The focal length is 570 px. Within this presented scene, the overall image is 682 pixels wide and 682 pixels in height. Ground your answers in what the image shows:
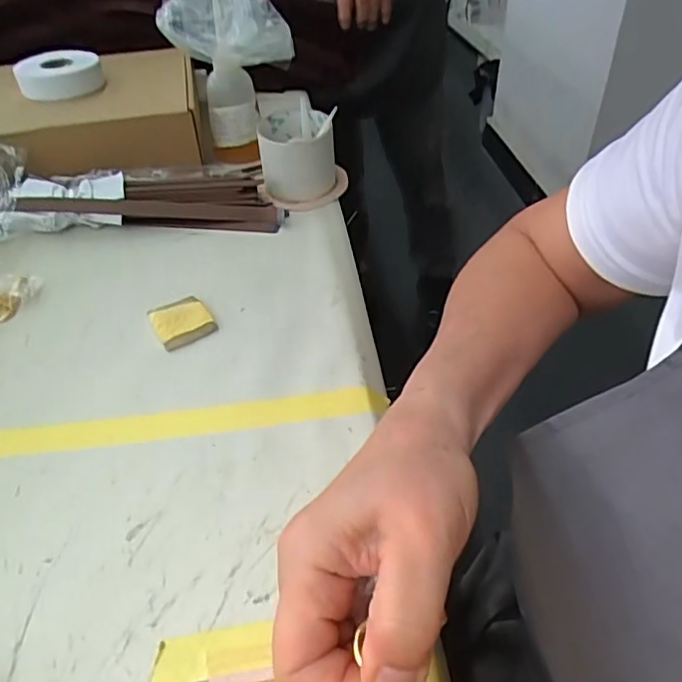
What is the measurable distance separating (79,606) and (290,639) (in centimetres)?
17.5

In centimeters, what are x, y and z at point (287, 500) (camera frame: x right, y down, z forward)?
(-3.4, 10.0, 36.1)

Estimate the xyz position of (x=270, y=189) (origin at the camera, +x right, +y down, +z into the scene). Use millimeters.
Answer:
(-76, -164, 624)

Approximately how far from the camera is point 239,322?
0.494 metres

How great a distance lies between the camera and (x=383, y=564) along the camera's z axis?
19.9 cm

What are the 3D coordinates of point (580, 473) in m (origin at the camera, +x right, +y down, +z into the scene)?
(0.103, 0.056, 0.246)

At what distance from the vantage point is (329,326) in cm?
48.4

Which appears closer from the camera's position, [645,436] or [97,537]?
[645,436]

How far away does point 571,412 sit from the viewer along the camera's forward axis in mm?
258

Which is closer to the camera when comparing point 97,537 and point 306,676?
point 306,676

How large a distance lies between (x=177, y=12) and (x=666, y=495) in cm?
63.9

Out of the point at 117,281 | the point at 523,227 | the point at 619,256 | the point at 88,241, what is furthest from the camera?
the point at 88,241

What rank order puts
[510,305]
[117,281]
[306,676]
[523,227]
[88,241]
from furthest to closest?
[88,241], [117,281], [523,227], [510,305], [306,676]

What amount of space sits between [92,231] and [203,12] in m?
0.263

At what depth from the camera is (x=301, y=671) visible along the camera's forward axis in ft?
0.668

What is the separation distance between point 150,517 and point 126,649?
77 millimetres

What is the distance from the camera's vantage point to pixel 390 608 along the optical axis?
0.189 metres

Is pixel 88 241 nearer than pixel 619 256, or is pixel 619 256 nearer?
pixel 619 256

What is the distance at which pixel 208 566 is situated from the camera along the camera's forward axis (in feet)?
1.087

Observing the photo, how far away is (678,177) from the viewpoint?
0.837ft

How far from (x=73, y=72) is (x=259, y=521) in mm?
604

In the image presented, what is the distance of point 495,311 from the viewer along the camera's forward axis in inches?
13.40

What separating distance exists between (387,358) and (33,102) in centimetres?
139.1
